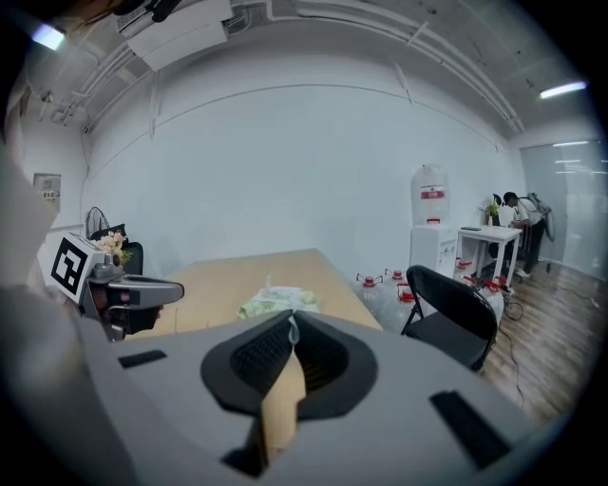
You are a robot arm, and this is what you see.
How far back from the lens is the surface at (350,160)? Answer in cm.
95.0
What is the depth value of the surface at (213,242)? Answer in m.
1.012
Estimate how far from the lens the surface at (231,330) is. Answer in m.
0.076
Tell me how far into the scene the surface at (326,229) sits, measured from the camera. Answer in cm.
102.5
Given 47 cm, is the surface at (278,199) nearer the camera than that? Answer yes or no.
no
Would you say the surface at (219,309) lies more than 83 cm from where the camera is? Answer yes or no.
no
